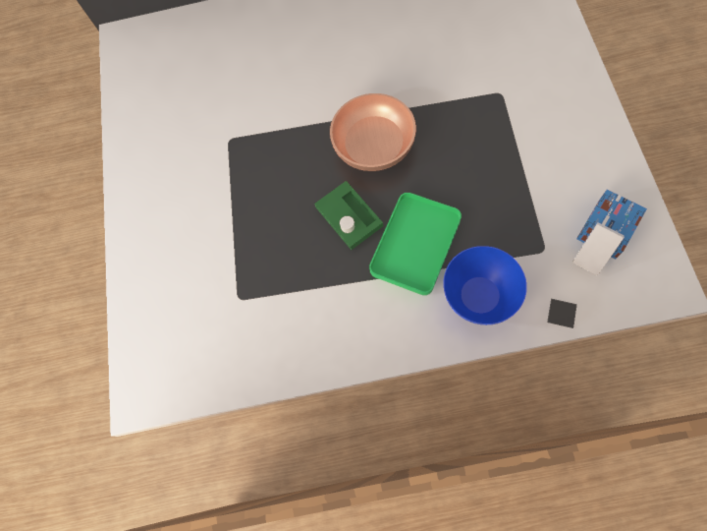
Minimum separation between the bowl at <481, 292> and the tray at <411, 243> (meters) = 0.028 m
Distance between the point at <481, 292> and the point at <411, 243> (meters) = 0.168 m
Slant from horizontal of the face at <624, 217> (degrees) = 0°
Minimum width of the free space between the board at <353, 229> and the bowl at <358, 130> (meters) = 0.032 m
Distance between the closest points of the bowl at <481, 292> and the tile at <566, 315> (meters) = 0.074 m
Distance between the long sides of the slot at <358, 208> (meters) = 0.025 m
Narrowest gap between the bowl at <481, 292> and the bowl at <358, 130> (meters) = 0.241 m
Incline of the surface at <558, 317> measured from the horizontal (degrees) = 0°
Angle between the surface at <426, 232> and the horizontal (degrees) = 0°
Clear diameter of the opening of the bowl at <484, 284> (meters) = 0.145 m
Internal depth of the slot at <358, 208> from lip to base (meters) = 0.012 m
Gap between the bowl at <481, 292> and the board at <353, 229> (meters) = 0.171 m
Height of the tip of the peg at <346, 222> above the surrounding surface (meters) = 0.019 m
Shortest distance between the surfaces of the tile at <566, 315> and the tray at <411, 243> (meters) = 0.213 m
